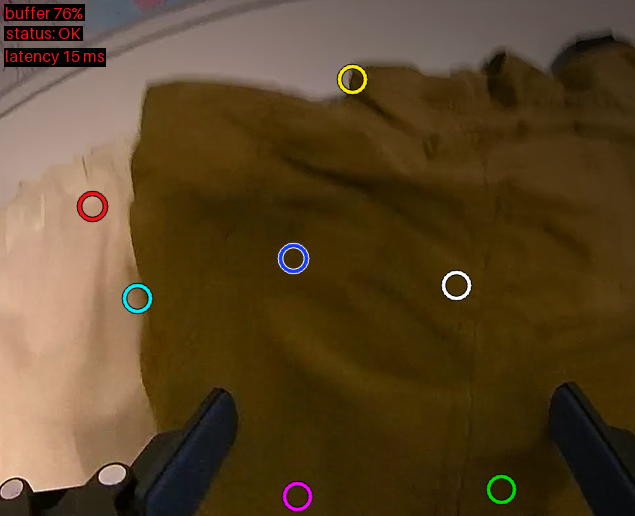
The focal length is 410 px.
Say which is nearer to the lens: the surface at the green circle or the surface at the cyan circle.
the surface at the green circle
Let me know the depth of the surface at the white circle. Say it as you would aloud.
fourteen centimetres
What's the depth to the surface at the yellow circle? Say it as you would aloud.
twenty-eight centimetres
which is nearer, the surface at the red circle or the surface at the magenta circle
the surface at the magenta circle
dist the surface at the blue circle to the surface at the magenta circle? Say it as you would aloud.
eight centimetres
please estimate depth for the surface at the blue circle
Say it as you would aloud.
fifteen centimetres
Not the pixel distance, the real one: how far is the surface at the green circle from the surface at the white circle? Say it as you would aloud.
eight centimetres
